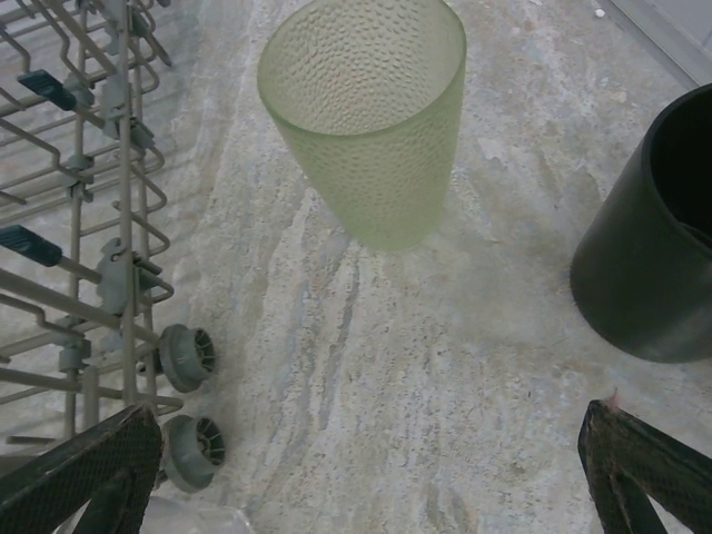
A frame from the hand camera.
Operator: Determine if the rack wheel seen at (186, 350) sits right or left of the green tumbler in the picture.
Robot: Left
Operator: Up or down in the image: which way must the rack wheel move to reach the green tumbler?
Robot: Up
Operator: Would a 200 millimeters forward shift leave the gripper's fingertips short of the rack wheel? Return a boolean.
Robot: False
